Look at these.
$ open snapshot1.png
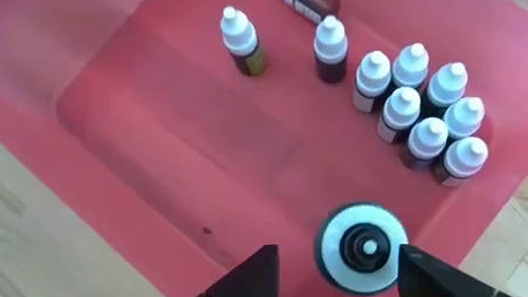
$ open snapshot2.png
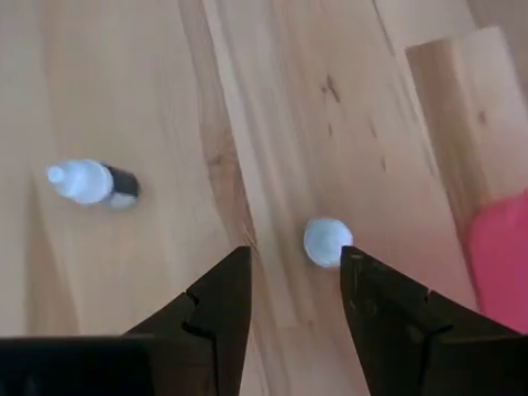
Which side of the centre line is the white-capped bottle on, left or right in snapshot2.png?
left
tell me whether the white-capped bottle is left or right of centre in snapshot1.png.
right
